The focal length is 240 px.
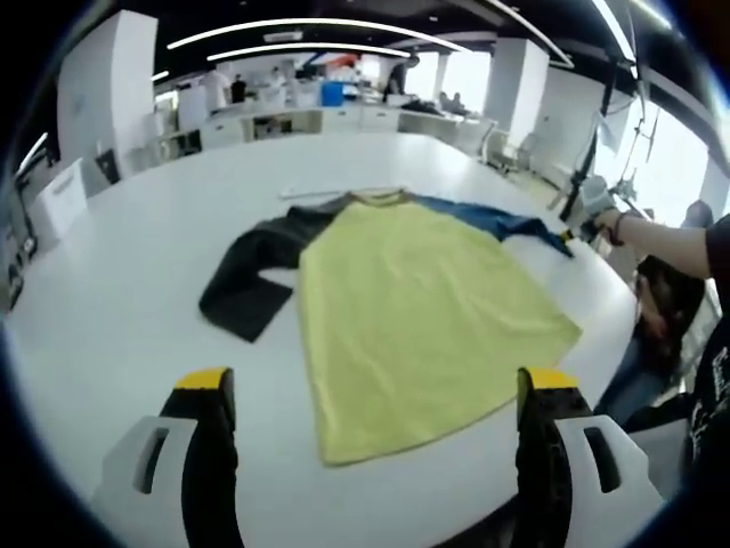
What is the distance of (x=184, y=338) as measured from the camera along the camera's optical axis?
0.206 meters

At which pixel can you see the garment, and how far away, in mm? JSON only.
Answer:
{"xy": [411, 309], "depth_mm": 278}

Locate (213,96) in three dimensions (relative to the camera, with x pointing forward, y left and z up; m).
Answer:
(2.568, 2.653, 2.847)

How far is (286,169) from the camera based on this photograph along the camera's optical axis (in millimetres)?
571

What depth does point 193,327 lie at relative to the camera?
0.721 feet

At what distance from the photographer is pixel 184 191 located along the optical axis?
18.53 inches

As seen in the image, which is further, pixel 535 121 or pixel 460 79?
pixel 460 79

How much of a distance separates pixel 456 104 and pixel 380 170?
165.82 inches

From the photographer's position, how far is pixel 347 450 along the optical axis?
158mm

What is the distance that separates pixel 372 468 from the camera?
14.8cm

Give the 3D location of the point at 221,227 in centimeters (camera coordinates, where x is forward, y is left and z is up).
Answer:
(36.4, 26.9, 7.2)

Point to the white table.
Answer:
(126, 309)

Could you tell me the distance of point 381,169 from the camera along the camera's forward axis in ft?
2.019

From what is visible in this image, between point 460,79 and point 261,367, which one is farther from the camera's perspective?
point 460,79

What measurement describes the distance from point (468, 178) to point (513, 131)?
391.7 centimetres

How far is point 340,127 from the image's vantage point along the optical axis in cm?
203.3

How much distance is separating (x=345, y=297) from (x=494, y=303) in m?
0.197

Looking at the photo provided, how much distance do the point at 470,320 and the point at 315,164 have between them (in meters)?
0.555
